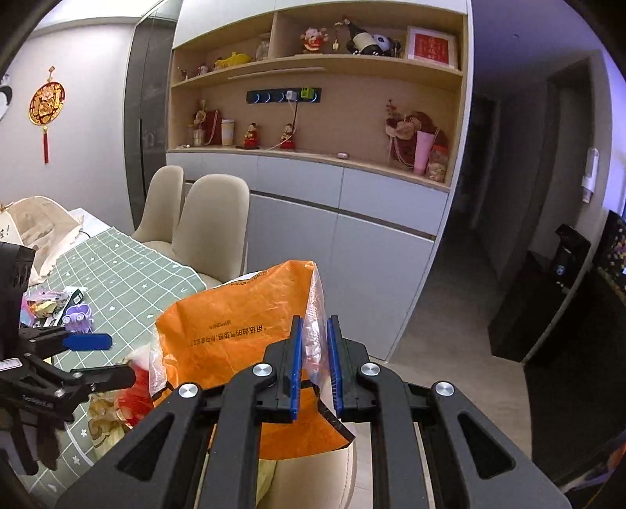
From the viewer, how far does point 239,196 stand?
847mm

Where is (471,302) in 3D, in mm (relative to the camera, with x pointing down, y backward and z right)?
(345, -1779, 1389)

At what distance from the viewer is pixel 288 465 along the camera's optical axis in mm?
179

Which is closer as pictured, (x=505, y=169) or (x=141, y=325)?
(x=141, y=325)

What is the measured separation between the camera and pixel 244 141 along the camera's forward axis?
1283 mm

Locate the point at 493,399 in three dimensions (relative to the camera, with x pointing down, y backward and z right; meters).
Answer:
(0.821, -0.983, 1.090)

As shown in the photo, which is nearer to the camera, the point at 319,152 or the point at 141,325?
the point at 141,325

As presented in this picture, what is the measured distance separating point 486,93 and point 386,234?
96.56 inches

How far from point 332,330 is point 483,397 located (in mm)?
1555

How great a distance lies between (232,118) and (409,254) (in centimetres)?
135.5

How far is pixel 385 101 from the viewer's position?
0.940m

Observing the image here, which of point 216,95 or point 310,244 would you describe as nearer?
point 310,244

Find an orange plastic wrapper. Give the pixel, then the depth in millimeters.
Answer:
(234,332), 149 millimeters

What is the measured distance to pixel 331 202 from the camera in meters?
0.999

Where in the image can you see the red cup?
[134,395]

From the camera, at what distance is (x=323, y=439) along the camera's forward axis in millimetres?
98

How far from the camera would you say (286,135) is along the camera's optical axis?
1.172 m

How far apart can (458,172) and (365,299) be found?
2.306ft

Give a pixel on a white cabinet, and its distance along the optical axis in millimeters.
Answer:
(328, 233), 1063 millimeters

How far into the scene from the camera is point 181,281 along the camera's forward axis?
1.574ft
